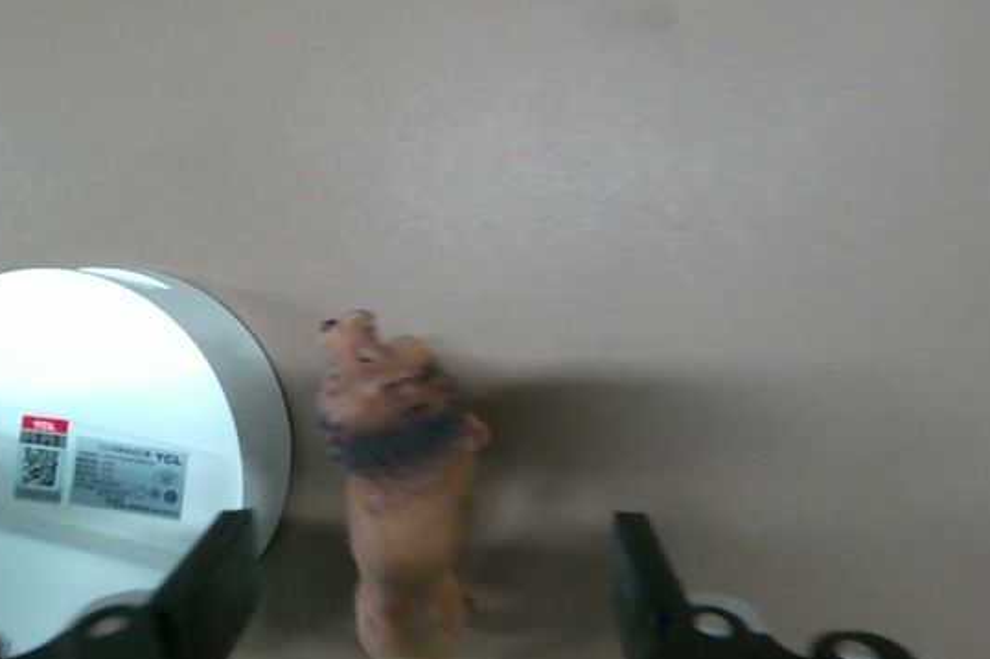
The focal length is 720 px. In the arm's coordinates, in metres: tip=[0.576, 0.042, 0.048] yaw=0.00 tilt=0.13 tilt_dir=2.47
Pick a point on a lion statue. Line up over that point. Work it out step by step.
Lion statue: pixel (403, 490)
Going straight down, the gripper lands at: (441, 520)
Error right in the picture ≈ -0.007 m
Error up in the picture ≈ 0.010 m
Picture right, in the arm's axes = (cos(yaw), sin(yaw)) = (cos(0.00), sin(0.00)) = (1.000, 0.000)
Picture up, in the arm's axes = (-sin(yaw), cos(yaw)) = (0.000, 1.000)
Move = error right × picture right + error up × picture up = -0.007 × (1.000, 0.000) + 0.010 × (0.000, 1.000) = (-0.007, 0.010) m
Target = tip + move = (0.576, 0.042) + (-0.007, 0.010) = (0.569, 0.052) m
Length of the move = √((-0.007)² + 0.010²) = 0.012 m
Lined up before moving (within 0.02 m)? 0.012 < 0.02, so yes
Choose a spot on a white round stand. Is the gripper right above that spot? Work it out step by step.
White round stand: pixel (70, 442)
Going straight down, the gripper lands at: (441, 520)
Error right in the picture ≈ -0.113 m
Error up in the picture ≈ 0.013 m
Picture right, in the arm's axes = (cos(yaw), sin(yaw)) = (cos(0.00), sin(0.00)) = (1.000, 0.000)
Picture up, in the arm's axes = (-sin(yaw), cos(yaw)) = (0.000, 1.000)
Move = error right × picture right + error up × picture up = -0.113 × (1.000, 0.000) + 0.013 × (0.000, 1.000) = (-0.113, 0.013) m
Target = tip + move = (0.576, 0.042) + (-0.113, 0.013) = (0.463, 0.055) m
Length of the move = √((-0.113)² + 0.013²) = 0.114 m
Lined up (within 0.02 m)? 0.114 ≥ 0.02, so no
